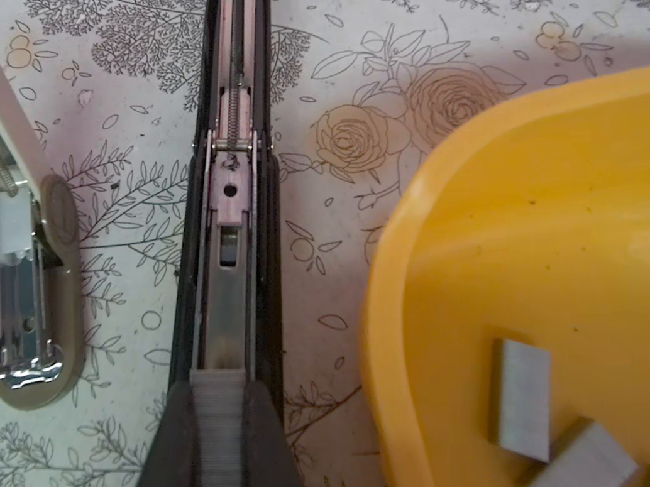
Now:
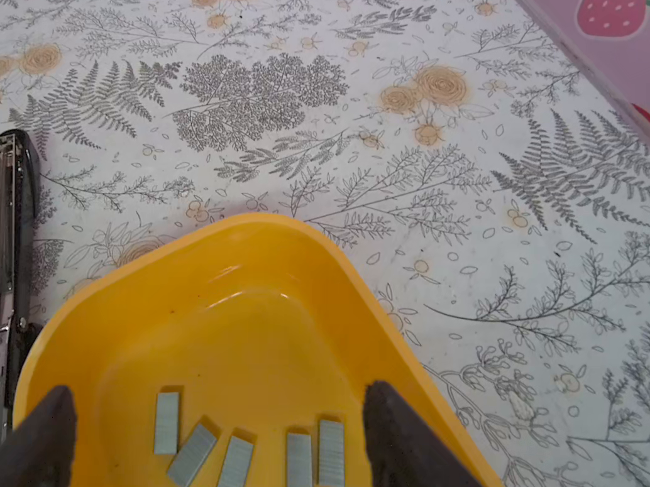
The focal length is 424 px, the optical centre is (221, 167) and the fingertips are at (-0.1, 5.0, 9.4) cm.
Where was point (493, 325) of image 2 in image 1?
out of view
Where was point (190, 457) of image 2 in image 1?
[580, 480]
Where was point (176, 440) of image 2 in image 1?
[547, 438]
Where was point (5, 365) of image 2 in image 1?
[251, 209]
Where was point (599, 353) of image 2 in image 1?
out of view
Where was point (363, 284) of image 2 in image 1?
out of view
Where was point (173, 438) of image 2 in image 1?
[541, 433]
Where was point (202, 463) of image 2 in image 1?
out of view
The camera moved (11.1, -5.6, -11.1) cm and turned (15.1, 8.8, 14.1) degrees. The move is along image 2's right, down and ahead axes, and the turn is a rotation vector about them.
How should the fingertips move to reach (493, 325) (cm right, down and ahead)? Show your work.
Match in image 1: out of view, so can't triangulate
Depth by eye ≈ 24.8 cm
Right of the camera ≈ 16.0 cm
Down from the camera ≈ 8.7 cm
Offset = (right, down, depth) - fingertips = (16.0, 8.7, 24.8) - (-0.1, 5.0, 9.4) = (16.1, 3.7, 15.4) cm
Between the fingers? no
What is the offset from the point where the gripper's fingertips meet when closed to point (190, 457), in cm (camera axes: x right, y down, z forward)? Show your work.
Match in image 1: (580, 480)
Lens distortion: small
With the camera's turn undone = (580, 480) rotated by (-15.1, -8.8, -14.1) degrees = (624, 522)
Parallax in x = 624 - 190 = 434 px
Pixels from centre = 624 - 221 = 403 px
Depth = (focal length · move right - pixels from centre · move ahead) / parallax = (424 · 11.1 - 403 · (-11.1)) / 434 = (4706.4 - (-4473.3)) / 434 = 9179.7 / 434 = 21.2 cm
Right of the camera ≈ -1.5 cm
Down from the camera ≈ 13.6 cm
Offset = (right, down, depth) - fingertips = (-1.5, 13.6, 21.2) - (-0.1, 5.0, 9.4) = (-1.4, 8.6, 11.8) cm
Between the fingers? no
